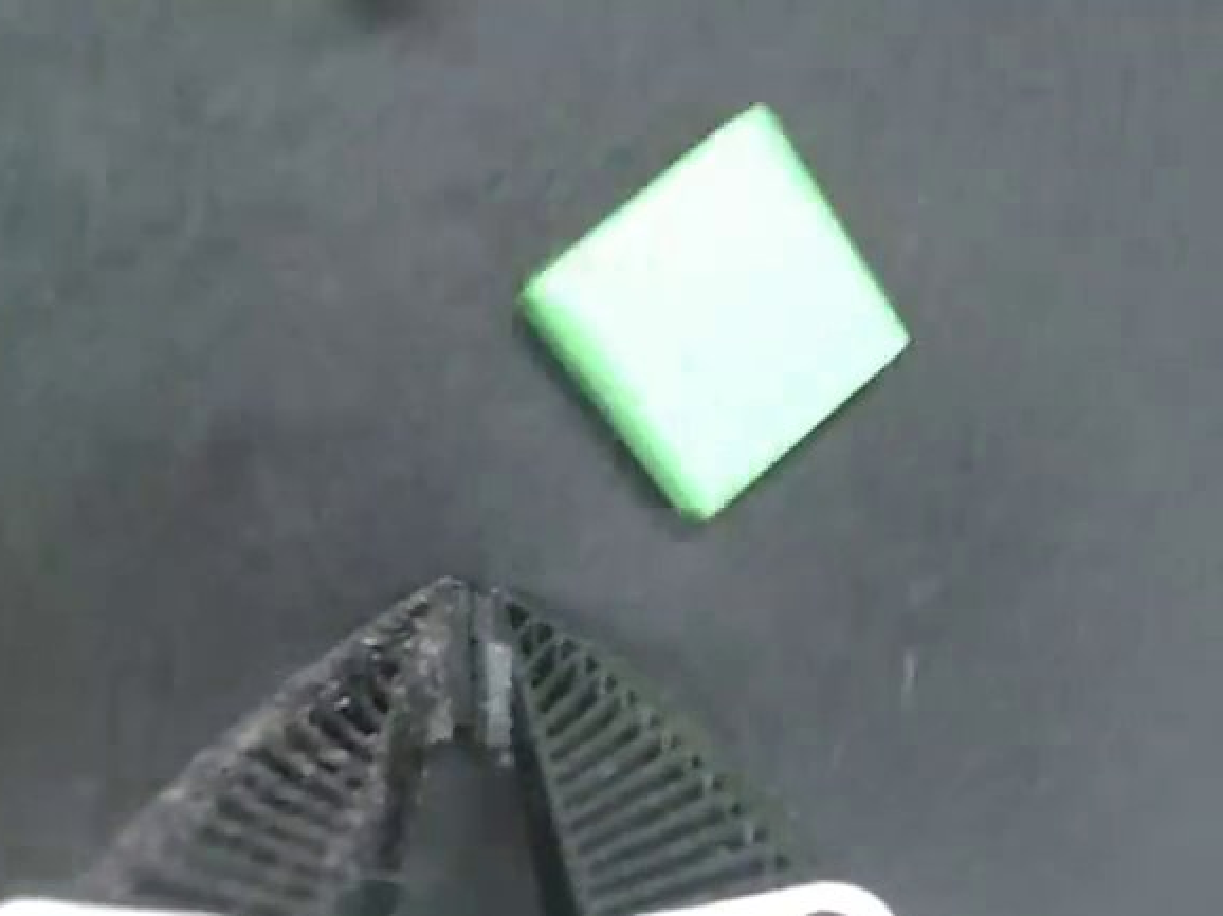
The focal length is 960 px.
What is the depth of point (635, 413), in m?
0.124
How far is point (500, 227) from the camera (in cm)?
12.0
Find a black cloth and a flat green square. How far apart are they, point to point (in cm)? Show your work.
Black cloth: at (121, 276), depth ≈ 11.1 cm
Flat green square: at (718, 307), depth ≈ 12.4 cm
Offset in the image plane ≈ 7.1 cm
Depth offset = 12.4 − 11.1 = 1.3 cm
Distance = √(offset in the image plane² + depth offset²) = √(7.1² + 1.3²) = 7.2 cm
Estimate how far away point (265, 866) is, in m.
0.085
